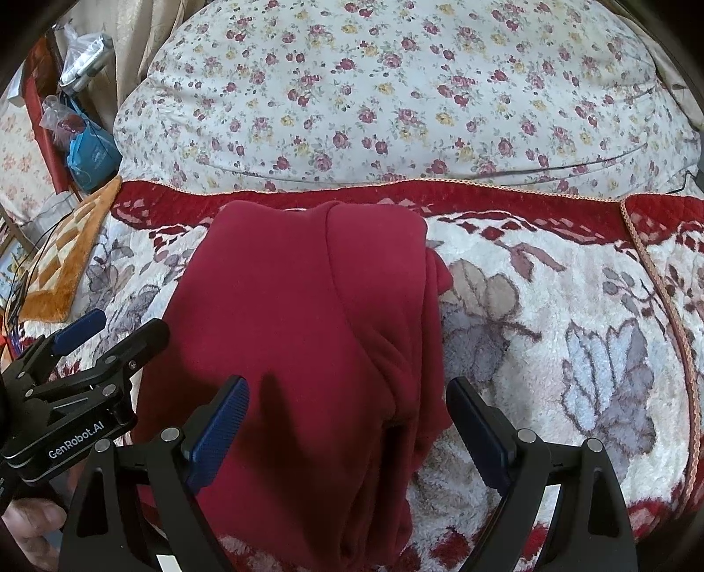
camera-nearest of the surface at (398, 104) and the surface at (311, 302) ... the surface at (311, 302)
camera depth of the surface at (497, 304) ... 0.193 m
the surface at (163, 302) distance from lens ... 0.268 m
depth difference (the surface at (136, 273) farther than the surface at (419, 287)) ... 0.221 m
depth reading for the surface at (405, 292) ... 0.138 m
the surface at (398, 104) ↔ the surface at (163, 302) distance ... 0.432 m
